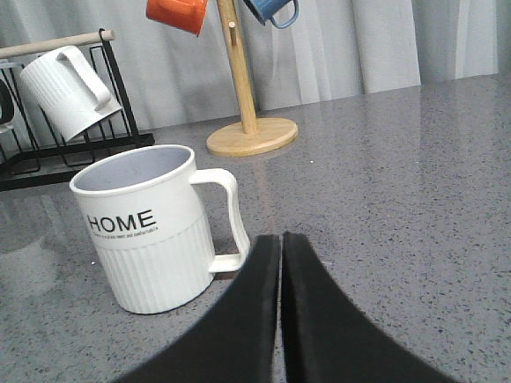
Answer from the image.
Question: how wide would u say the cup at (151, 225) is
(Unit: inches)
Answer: 4 inches.

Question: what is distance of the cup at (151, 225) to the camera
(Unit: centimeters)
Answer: 27 centimeters.

